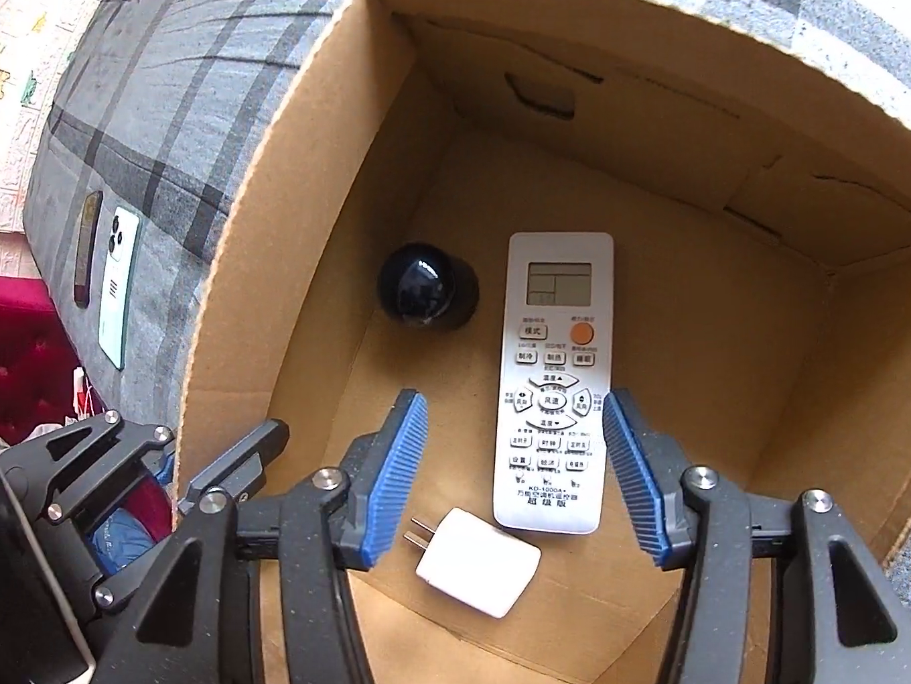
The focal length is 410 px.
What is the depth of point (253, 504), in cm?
6.8
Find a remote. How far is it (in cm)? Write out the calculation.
Pixel: (559, 275)
Opposite edges: (500, 378), (609, 384)
Apparent size = √((609 − 500)² + (384 − 378)²) = 109 px
True size ≈ 4.7 cm
Distance from the camera = focal length × true size / apparent size = 410 × 4.7 / 109 = 17.7 cm
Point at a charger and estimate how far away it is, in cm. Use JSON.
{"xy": [481, 566], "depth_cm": 16.3}
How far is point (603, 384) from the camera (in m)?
0.166
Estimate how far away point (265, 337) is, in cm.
13.0
